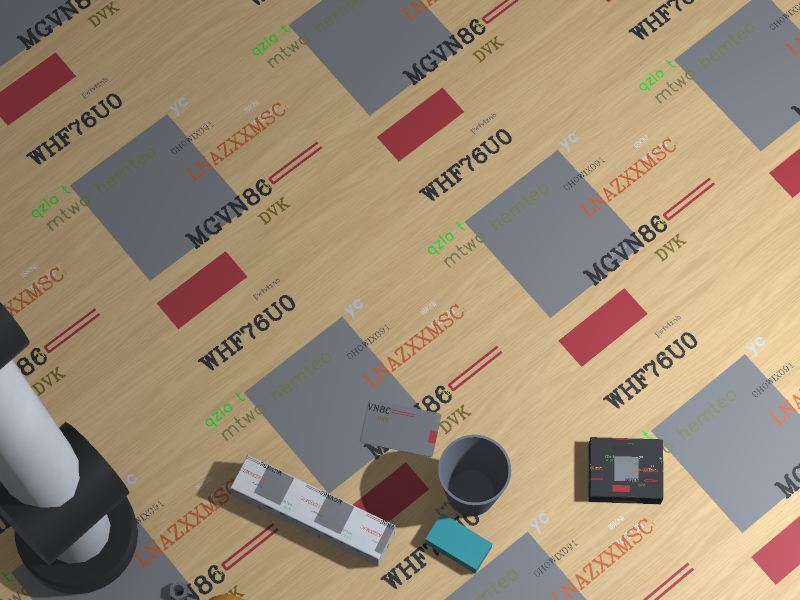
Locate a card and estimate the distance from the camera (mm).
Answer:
(401, 428), 2784 mm

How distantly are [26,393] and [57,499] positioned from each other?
16.0 cm

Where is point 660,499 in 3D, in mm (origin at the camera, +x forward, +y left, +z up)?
(2737, -299, -229)

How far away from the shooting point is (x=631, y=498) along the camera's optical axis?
2.736 meters

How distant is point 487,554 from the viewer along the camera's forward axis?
273.5 cm

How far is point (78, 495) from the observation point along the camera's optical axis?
2.512 metres

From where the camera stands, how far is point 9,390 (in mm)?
2351

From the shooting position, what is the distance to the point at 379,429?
109.57 inches

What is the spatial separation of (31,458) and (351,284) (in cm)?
55.3

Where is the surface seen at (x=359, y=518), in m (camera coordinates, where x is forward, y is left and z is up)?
(2.708, 0.046, -0.248)

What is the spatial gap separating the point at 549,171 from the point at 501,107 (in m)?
0.102

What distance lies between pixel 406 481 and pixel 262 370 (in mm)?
216

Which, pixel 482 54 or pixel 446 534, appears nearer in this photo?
pixel 446 534

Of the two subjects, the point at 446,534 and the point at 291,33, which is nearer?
the point at 446,534

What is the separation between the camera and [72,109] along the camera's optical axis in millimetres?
2914

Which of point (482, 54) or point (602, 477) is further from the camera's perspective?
point (482, 54)

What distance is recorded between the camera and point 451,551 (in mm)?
2714

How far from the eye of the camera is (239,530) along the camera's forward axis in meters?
2.742

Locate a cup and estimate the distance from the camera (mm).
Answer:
[474,473], 2763 mm
